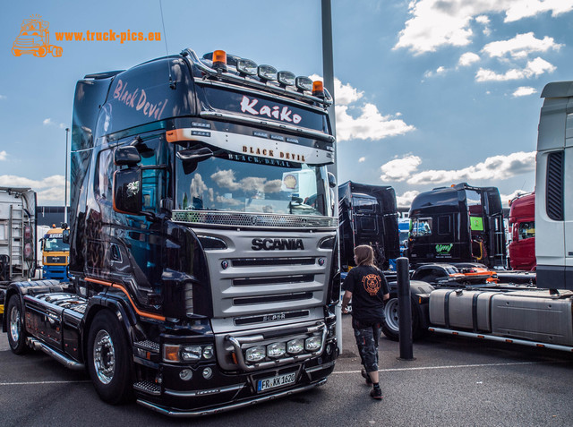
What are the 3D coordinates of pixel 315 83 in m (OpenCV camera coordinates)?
(0.37, -1.64, 6.04)

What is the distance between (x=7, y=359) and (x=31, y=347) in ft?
2.32

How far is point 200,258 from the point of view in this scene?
4.50 meters

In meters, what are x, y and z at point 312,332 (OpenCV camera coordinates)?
(0.29, 1.32, 5.28)

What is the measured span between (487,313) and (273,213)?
4.23 meters

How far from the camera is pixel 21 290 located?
8070 mm

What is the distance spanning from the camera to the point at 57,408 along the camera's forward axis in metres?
5.23

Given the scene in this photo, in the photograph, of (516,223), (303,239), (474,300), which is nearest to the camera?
(303,239)

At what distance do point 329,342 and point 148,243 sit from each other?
2361 millimetres

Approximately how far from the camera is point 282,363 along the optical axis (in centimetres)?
496

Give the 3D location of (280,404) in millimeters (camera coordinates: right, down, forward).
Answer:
(-65, 2125, 5324)

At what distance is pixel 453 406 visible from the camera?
5.11 metres

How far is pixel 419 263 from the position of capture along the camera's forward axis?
49.8 ft

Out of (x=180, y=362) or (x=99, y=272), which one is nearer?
(x=180, y=362)

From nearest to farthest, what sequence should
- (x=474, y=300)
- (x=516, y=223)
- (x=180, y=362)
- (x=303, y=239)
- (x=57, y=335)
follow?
(x=180, y=362)
(x=303, y=239)
(x=57, y=335)
(x=474, y=300)
(x=516, y=223)

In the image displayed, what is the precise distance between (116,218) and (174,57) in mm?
1878

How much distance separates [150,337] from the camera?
4688 millimetres

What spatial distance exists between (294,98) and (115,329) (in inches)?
132

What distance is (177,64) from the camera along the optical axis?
5.01 metres

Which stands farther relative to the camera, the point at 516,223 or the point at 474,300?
the point at 516,223

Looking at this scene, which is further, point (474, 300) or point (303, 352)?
point (474, 300)

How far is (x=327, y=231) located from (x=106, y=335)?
9.02ft

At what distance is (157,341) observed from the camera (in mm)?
4598
